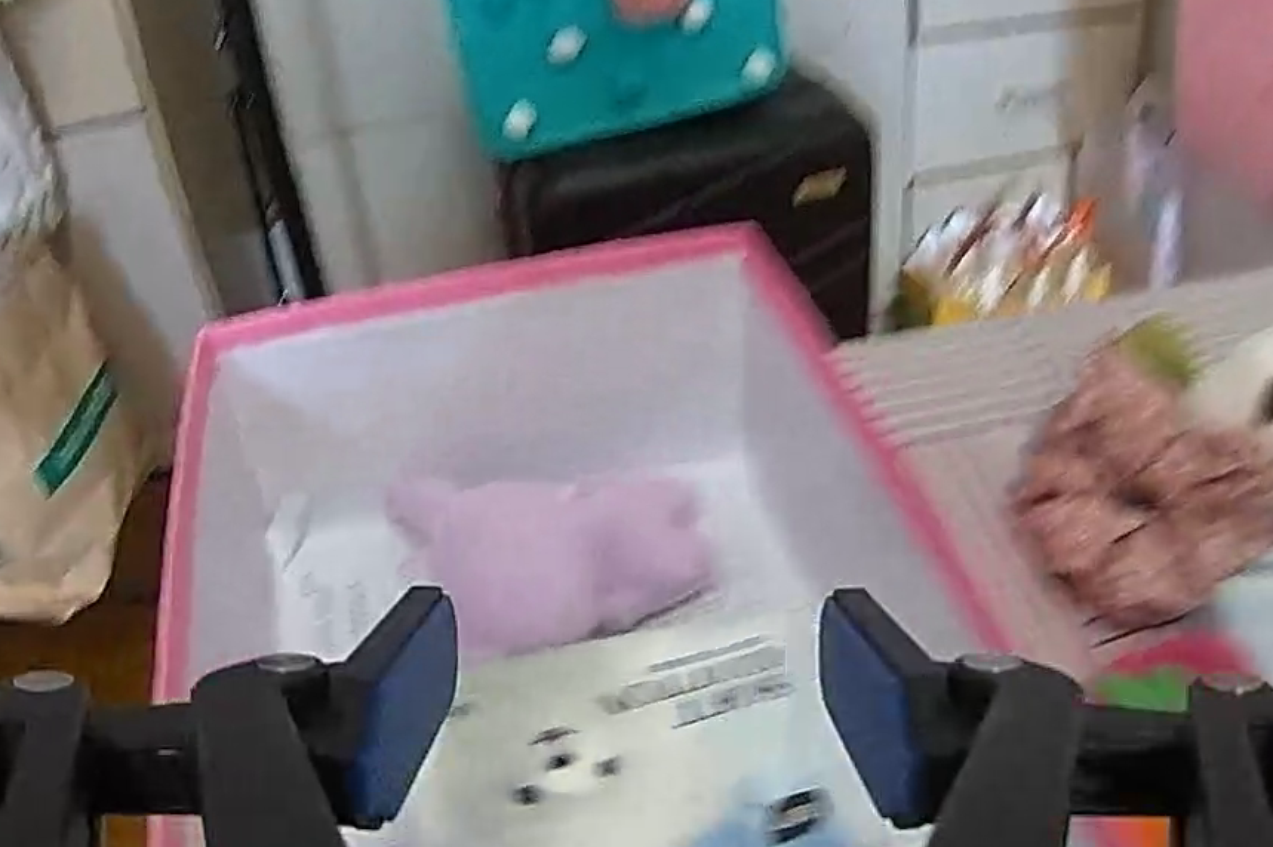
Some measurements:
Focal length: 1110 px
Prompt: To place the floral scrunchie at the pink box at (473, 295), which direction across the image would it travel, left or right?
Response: Left

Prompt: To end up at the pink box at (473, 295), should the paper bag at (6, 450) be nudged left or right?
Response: Right

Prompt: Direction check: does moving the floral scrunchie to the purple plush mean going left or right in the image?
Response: Left

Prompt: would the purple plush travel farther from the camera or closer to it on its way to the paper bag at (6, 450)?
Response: Farther

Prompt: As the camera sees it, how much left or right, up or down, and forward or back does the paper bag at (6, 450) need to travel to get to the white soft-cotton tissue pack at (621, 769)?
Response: 62.1 cm right; 2.9 cm down; 66.5 cm back

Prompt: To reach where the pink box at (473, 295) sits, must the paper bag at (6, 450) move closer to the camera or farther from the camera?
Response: Closer

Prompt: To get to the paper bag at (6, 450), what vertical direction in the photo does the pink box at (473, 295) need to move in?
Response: Down

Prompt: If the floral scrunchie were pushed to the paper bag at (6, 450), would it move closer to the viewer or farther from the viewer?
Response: Farther

